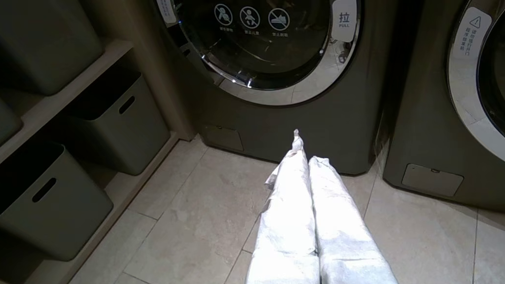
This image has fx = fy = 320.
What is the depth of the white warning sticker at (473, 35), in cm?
66.4
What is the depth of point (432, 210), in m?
1.047
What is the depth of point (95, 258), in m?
1.113
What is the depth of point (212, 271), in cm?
103.5
